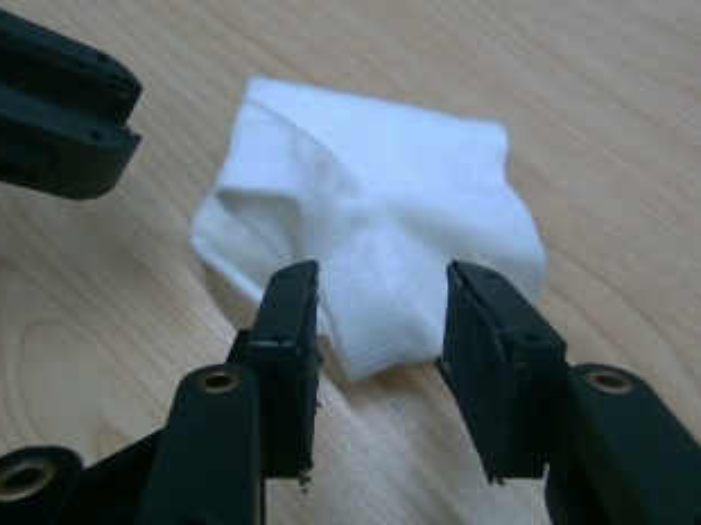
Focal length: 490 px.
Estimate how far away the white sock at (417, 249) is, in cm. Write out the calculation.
Physical span ≈ 10.3 cm
Opposite edges: (201, 204), (542, 276)
Span in pixels = √((542 − 201)² + (276 − 204)²) = 349 px
Distance = focal length × physical span ÷ span in pixels = 490 × 10.3 ÷ 349 = 14.5 cm
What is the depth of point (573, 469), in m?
0.067
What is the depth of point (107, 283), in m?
0.151
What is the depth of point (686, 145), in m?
0.174
